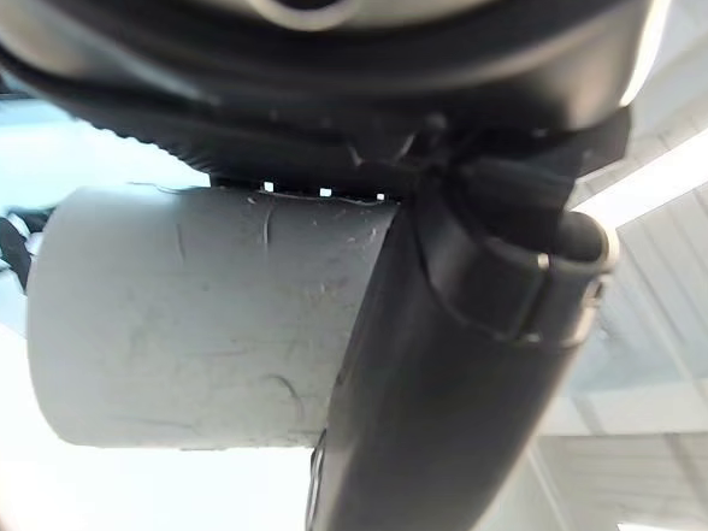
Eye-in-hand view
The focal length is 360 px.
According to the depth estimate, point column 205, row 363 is 8 cm from the camera.
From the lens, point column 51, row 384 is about 8 cm away.
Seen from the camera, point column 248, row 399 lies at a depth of 8 cm.
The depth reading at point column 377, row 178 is 8 cm.
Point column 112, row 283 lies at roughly 8 cm from the camera.
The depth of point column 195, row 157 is 7 cm.
